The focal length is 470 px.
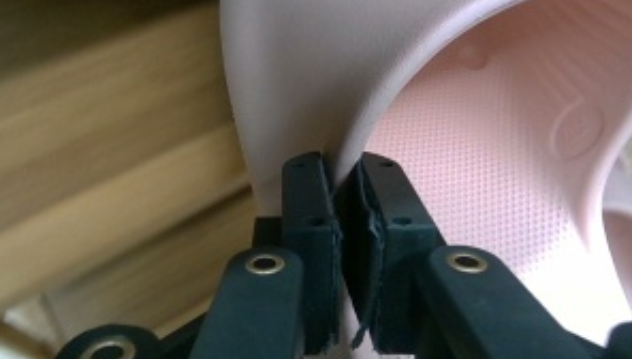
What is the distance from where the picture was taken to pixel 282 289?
0.070m

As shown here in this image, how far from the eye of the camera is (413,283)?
0.084m

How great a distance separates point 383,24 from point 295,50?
3.5cm

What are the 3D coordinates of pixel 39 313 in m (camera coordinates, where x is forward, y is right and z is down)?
(0.290, -0.179, 0.086)

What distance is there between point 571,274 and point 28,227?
0.207 m

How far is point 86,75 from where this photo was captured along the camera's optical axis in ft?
0.578

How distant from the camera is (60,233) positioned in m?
0.138

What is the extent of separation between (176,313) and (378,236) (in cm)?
25.8

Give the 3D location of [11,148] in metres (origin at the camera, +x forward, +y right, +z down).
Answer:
(0.157, -0.104, -0.011)

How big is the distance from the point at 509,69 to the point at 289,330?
18.0cm

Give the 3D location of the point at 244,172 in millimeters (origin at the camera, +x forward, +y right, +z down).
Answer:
(164, -25, -2)

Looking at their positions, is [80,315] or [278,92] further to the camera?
[80,315]

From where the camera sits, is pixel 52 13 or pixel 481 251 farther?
pixel 52 13

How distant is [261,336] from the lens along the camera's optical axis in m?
0.061

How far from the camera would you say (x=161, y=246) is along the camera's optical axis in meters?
0.330

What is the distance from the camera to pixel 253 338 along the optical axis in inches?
2.38

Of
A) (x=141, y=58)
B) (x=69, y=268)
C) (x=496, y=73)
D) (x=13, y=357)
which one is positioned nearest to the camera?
(x=69, y=268)

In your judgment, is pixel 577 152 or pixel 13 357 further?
pixel 13 357

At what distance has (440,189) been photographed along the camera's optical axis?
205 mm

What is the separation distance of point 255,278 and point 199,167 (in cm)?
9.6

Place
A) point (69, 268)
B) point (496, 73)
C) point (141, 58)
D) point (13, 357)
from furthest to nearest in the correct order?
point (13, 357) > point (496, 73) > point (141, 58) > point (69, 268)

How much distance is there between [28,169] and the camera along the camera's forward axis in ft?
0.502

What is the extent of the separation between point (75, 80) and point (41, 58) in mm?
18
